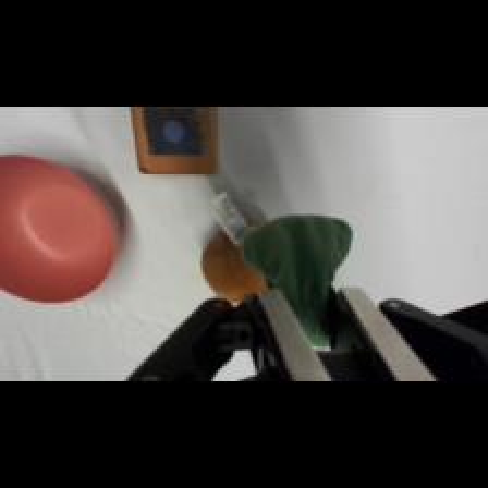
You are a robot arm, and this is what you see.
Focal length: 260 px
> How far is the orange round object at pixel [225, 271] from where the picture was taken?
About 30.0 centimetres.
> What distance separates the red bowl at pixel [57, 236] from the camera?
About 34.8 centimetres.
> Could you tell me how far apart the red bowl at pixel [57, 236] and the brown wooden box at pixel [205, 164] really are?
About 22.4 centimetres.
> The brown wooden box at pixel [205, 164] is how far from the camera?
About 29.4 centimetres.
